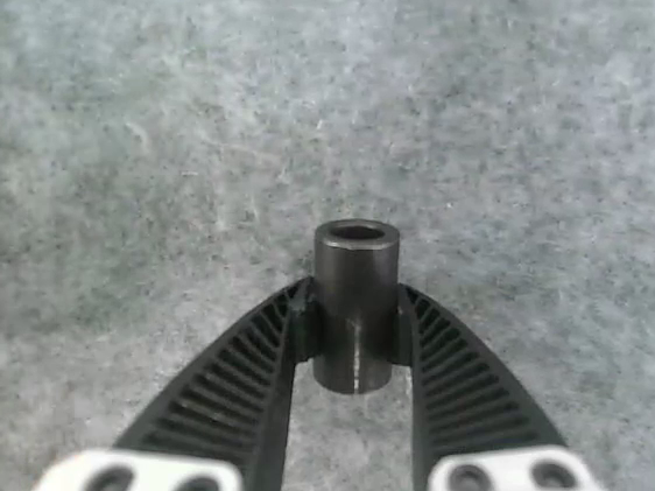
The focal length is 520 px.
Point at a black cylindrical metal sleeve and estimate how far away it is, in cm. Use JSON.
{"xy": [356, 271], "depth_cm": 11.5}
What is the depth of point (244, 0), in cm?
14.5
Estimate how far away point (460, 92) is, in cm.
14.2
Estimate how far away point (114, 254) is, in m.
0.145
